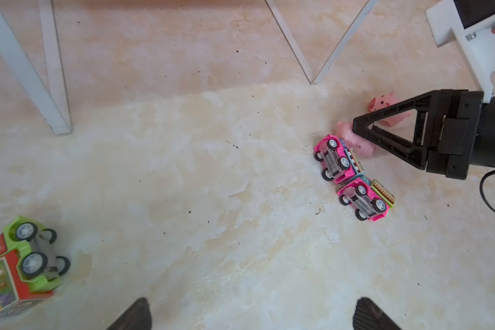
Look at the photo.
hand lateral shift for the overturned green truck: 147 millimetres to the left.
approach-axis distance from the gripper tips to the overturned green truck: 51 millimetres.
